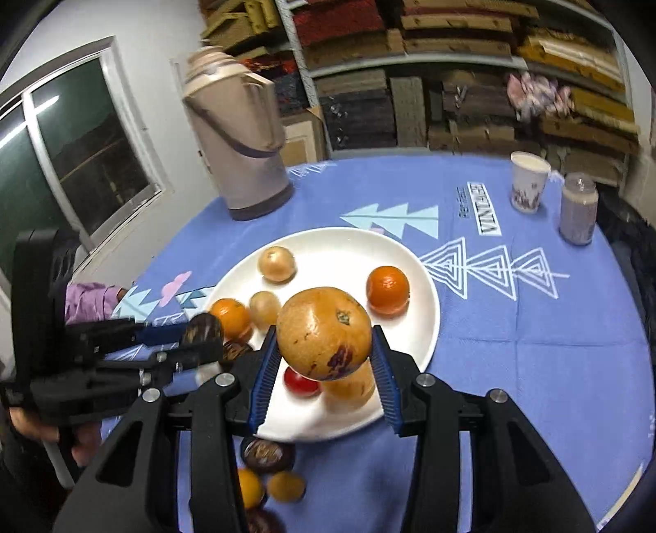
From the look of it, point 346,368 is 10 centimetres from the camera.
From the lens, point 432,264 is about 29 centimetres away.
The real-world distance between point 432,264 and point 461,340 is approximately 11 centimetres.
Looking at point 406,137 and point 323,449, the one further back is point 406,137.
The depth of point 359,272 is 30 centimetres.
Measured from the camera, point 461,340 is 21 centimetres away.
From where the picture was taken, point 338,169 is about 57 centimetres away.
A straight line from point 338,169 to point 323,449 would be 56 centimetres long.
